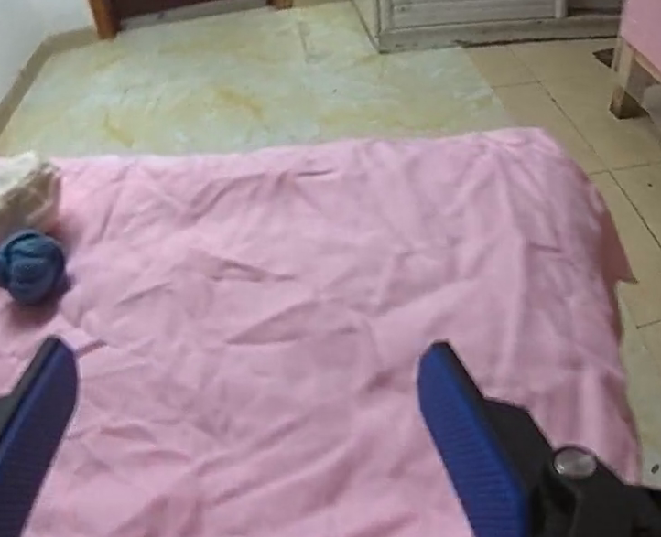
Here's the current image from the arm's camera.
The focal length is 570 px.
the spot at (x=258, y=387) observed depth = 208 millimetres.
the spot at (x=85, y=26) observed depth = 2266 millimetres.
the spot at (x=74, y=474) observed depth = 184 millimetres.
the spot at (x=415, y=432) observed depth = 190 millimetres.
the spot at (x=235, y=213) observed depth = 272 millimetres.
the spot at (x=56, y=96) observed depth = 1969 millimetres.
